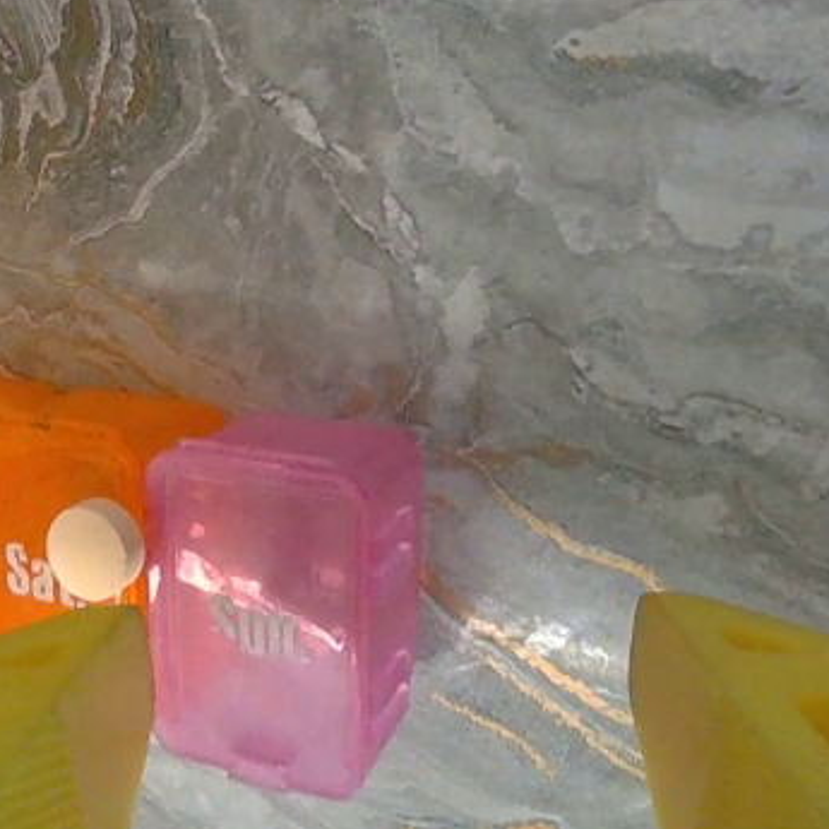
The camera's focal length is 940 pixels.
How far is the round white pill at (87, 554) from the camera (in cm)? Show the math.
Actual size ~ 1.1 cm
Edge pixels: (53, 572), (137, 530)
Apparent size = sqrt((137 - 53)**2 + (572 - 530)**2) = 94 px
Depth = focal length * actual size / apparent size = 940 * 1.1 / 94 = 11.0 cm
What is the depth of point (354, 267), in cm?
12.0
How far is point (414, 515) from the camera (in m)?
0.116
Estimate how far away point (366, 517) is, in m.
0.101
